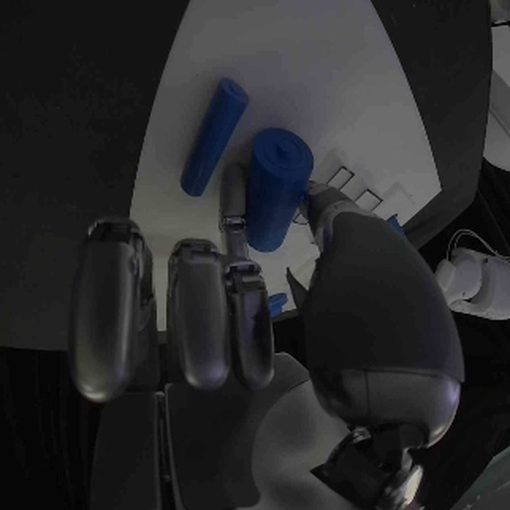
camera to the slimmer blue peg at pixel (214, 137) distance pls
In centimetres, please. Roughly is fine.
The camera is 9 cm from the slimmer blue peg at pixel (214, 137).
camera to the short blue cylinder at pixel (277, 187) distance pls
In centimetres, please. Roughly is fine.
The camera is 10 cm from the short blue cylinder at pixel (277, 187).
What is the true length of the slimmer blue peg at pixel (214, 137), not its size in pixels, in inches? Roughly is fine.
It's 2 in long.
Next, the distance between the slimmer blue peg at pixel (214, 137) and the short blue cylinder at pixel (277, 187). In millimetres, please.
35 mm or so.
